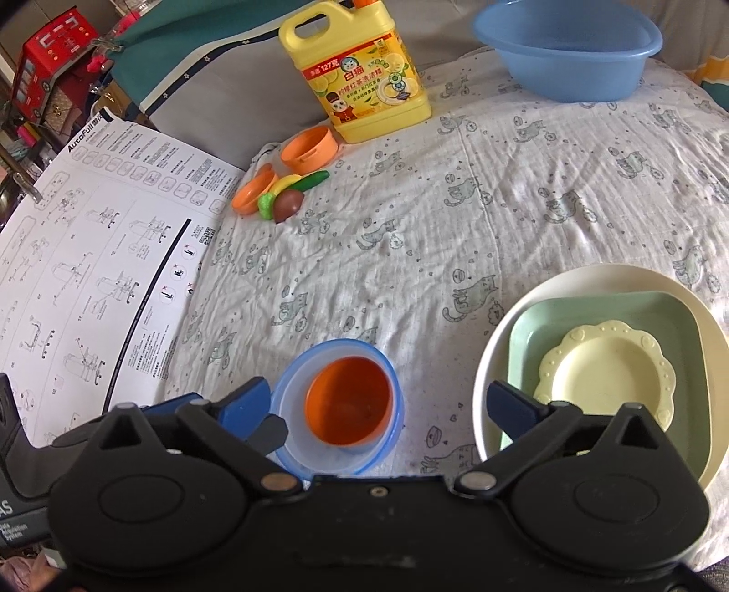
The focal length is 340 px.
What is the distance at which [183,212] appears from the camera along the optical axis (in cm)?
59.0

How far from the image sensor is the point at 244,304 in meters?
0.395

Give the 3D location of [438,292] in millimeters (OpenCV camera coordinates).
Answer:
(51, -6, 283)

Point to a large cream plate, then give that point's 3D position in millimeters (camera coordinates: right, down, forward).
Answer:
(501,346), at (84, 32, 219)

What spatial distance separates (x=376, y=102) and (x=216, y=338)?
385 millimetres

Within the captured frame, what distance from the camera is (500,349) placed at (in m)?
0.219

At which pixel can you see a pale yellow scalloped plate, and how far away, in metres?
(606, 374), 0.181 metres

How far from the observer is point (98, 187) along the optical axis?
19.85 inches

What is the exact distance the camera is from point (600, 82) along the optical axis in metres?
0.274

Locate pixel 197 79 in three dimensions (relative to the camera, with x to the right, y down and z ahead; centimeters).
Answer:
(-38.5, -47.4, 53.5)

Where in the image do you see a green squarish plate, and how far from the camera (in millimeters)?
(592,310), 202 millimeters

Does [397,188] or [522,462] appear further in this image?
[397,188]

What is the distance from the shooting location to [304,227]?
42.4 centimetres

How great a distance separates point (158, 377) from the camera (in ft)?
1.469

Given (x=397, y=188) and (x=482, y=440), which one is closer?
(x=482, y=440)

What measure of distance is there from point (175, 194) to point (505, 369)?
693 millimetres

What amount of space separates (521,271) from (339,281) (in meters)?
0.178

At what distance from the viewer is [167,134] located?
65.1cm

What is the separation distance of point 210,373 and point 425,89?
511mm

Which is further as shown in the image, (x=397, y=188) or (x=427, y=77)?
(x=427, y=77)
